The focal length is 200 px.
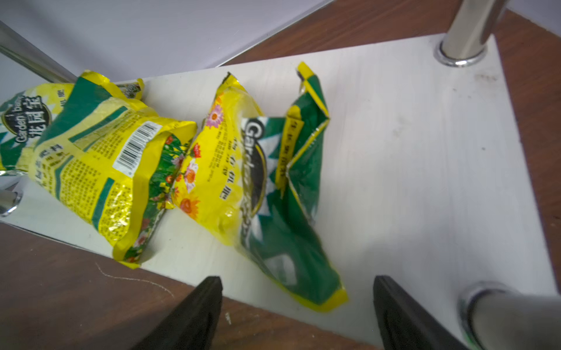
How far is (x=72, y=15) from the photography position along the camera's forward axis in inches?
9.97

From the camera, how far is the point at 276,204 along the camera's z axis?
90 mm

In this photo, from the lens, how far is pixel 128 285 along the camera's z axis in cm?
22.4

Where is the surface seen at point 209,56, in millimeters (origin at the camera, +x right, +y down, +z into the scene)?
(-129, -190, 333)

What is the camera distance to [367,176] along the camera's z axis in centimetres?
13.4

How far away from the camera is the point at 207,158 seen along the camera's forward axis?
13.1cm

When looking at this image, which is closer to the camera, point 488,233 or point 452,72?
point 488,233

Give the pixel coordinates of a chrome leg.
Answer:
(498, 306)

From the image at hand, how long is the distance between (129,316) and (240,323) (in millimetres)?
134

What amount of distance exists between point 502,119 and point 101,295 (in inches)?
15.85

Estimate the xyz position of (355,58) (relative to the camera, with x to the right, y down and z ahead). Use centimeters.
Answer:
(6.3, -9.8, 17.5)

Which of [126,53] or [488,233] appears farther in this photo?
[126,53]

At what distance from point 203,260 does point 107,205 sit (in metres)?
0.07

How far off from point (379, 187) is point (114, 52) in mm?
402

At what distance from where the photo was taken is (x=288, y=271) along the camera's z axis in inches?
3.36

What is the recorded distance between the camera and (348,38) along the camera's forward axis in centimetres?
29.0

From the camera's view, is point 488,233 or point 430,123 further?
point 430,123

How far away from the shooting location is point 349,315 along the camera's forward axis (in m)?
0.10
